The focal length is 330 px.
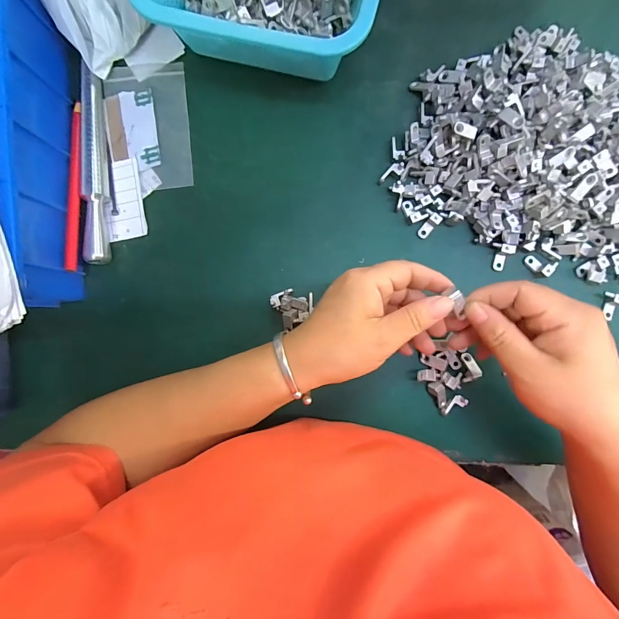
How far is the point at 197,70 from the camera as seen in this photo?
12.59 inches

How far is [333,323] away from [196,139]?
0.785ft

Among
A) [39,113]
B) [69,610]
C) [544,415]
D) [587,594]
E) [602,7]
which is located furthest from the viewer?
[602,7]

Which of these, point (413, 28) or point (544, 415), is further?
point (413, 28)

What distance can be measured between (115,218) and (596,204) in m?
0.430

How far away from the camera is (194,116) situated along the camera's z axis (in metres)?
0.319

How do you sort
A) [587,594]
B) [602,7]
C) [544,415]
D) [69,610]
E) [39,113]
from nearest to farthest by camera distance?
[69,610]
[587,594]
[544,415]
[39,113]
[602,7]

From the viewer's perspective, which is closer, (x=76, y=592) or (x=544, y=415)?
(x=76, y=592)

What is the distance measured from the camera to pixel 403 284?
226mm

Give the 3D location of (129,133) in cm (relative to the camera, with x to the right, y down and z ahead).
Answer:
(-17.2, -16.8, 31.5)

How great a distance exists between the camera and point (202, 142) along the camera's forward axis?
0.318m

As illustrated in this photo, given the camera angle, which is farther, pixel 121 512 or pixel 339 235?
pixel 339 235

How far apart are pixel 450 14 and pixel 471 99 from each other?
99 millimetres

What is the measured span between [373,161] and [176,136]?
0.189 m

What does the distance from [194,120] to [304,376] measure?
10.66 inches

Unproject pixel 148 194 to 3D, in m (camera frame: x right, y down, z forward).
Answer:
(-0.155, -0.110, 0.317)

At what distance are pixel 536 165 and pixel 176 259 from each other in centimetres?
32.9

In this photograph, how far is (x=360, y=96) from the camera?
31.8 cm

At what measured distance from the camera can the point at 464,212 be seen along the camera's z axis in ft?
0.980

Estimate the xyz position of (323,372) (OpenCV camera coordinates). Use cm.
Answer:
(0.9, 4.0, 20.8)

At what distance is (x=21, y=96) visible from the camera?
0.260 m

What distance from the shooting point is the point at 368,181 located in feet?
1.024

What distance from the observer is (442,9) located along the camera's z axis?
1.044ft
